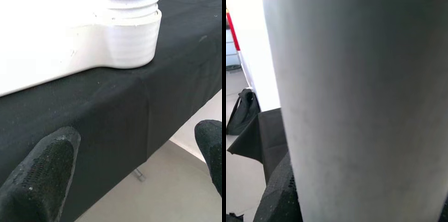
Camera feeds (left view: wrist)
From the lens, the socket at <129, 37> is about 17.8 centimeters away.
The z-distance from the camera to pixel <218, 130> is 7.9 centimeters.
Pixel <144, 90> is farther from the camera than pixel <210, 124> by 10.7 centimeters.
